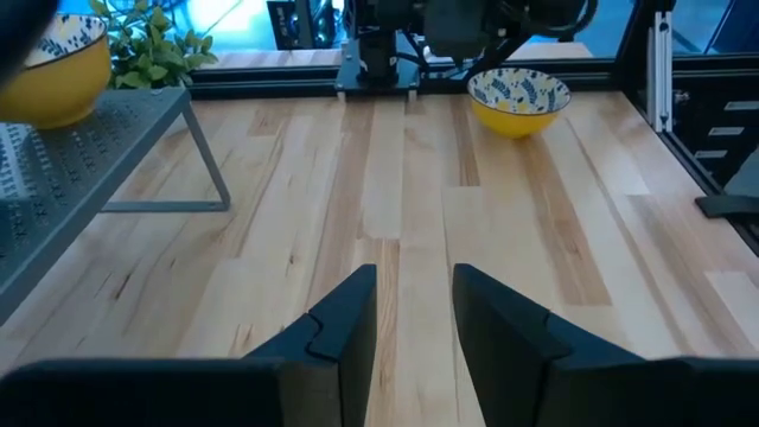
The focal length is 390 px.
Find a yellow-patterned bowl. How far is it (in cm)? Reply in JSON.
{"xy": [520, 96], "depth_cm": 51.1}
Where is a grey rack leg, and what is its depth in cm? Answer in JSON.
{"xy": [167, 206], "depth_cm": 42.7}
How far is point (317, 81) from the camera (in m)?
0.59
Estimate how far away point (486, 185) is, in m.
0.42
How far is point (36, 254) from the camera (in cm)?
20.1
